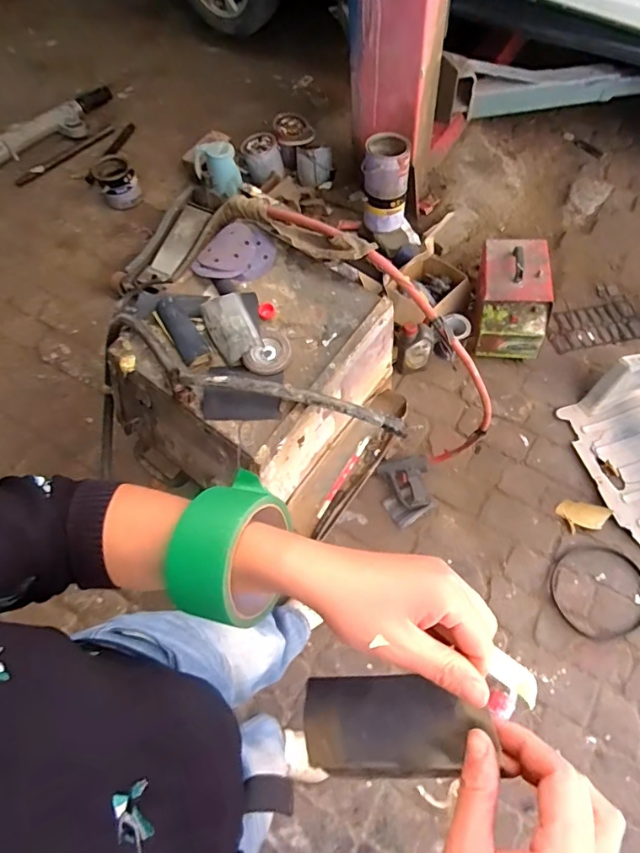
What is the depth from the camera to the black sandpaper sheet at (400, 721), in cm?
31.3
